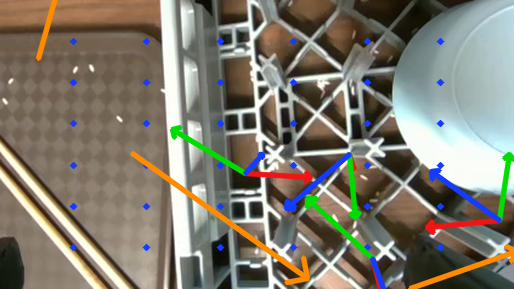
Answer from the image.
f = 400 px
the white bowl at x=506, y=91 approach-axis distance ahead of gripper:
10.9 centimetres
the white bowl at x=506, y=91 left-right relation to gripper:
right
